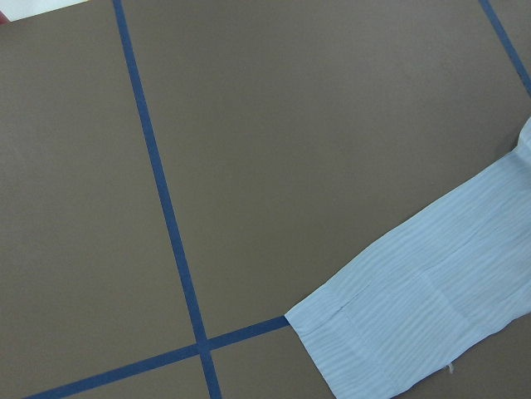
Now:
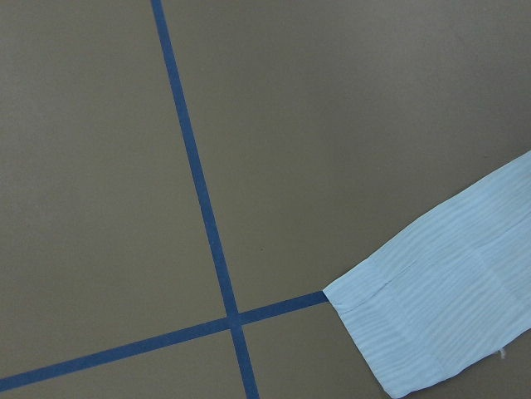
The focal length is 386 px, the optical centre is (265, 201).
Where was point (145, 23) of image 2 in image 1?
[117, 72]
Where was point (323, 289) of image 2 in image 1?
[285, 314]
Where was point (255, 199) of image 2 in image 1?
[220, 232]
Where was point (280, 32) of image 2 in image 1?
[241, 76]
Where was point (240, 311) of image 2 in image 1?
[208, 337]
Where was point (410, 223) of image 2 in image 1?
[363, 249]
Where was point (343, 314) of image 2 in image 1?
[303, 337]
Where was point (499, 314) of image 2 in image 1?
[447, 331]
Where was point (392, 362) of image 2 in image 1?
[349, 379]
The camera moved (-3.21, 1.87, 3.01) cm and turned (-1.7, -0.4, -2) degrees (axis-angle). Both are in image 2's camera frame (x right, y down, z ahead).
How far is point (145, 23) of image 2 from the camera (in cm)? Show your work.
Match in image 1: (117, 72)
Lens distortion: small
Without the rotation = (117, 72) rotated by (1.7, 0.4, 2) degrees = (123, 54)
Disparity in y = 54 − 23 = 31 px
Pixels from centre = 54 − 201 = -147 px
Depth = (focal length × move down − pixels from centre × move ahead) ÷ disparity = (386 × 1.87 − (-147) × 3.01) ÷ 31 = (721.82 − (-442.47)) ÷ 31 = 1164.29 ÷ 31 = 37.6 cm
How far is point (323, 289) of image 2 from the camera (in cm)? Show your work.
Match in image 1: (285, 314)
Lens distortion: small
Without the rotation = (285, 314) rotated by (1.7, 0.4, 2) degrees = (284, 302)
Disparity in x = 284 − 323 = -39 px
Pixels from centre = 284 − 265 = 19 px
Depth = (focal length × move right − pixels from centre × move ahead) ÷ disparity = (386 × (-3.21) − 19 × 3.01) ÷ (-39) = (-1239.06 − 57.19) ÷ (-39) = -1296.25 ÷ (-39) = 33.2 cm
